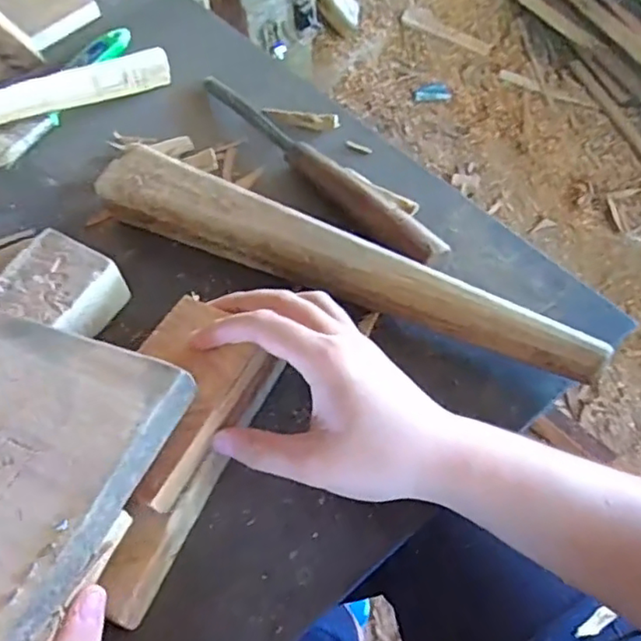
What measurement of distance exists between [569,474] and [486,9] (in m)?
1.68

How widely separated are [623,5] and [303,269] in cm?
149.3

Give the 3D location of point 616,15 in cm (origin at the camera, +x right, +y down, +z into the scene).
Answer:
(71.8, -74.0, 151.0)

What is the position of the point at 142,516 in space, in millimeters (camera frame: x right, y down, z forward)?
(-92, 102, 323)

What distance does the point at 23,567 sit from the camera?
0.890ft

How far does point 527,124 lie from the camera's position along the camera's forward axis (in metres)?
1.54

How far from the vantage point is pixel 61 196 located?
509 mm

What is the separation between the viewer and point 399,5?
65.88 inches

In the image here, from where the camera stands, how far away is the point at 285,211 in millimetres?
424

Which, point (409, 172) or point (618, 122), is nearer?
point (409, 172)

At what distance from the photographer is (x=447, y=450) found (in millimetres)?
319

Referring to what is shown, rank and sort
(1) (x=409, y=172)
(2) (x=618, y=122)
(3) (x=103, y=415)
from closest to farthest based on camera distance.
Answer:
(3) (x=103, y=415) → (1) (x=409, y=172) → (2) (x=618, y=122)

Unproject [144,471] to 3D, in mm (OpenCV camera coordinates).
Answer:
(-88, 75, 311)

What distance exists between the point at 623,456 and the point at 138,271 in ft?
3.15

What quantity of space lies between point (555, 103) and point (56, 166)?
1.38m

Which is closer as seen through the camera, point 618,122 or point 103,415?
point 103,415

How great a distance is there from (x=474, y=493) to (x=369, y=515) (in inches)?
2.53

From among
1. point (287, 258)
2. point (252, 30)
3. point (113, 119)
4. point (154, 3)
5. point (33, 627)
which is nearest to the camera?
point (33, 627)

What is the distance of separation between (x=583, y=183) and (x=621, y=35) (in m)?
0.39

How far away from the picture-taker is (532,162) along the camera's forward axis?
1491 millimetres

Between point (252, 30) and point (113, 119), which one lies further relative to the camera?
point (252, 30)

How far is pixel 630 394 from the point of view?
1.17 metres

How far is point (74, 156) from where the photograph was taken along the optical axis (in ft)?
1.73
